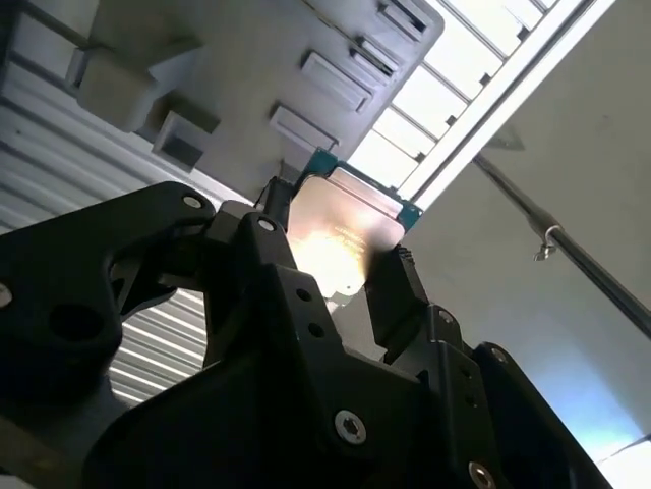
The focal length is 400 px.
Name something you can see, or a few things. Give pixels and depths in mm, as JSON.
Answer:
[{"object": "cpu", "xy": [340, 229], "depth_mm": 143}]

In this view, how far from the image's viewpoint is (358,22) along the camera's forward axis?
296 mm

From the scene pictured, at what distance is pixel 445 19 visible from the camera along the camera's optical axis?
303mm

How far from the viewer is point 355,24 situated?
29.7cm

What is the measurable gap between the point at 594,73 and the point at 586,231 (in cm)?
53.5

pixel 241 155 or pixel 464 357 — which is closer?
pixel 464 357

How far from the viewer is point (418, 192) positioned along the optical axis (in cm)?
38.0

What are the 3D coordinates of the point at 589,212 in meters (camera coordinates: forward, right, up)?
(1.339, 0.890, 0.105)

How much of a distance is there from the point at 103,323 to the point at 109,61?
0.544 feet

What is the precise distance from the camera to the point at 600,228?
1.376 meters

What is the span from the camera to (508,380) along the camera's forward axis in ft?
0.335

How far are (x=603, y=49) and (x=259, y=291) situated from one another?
135.1cm

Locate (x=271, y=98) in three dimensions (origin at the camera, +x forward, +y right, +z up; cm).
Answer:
(32.4, -4.3, 11.7)

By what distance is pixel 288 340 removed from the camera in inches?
2.89

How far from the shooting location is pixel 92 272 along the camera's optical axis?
0.231ft

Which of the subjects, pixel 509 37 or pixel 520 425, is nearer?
pixel 520 425

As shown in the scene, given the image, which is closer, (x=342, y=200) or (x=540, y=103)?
(x=342, y=200)

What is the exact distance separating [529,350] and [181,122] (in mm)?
1792
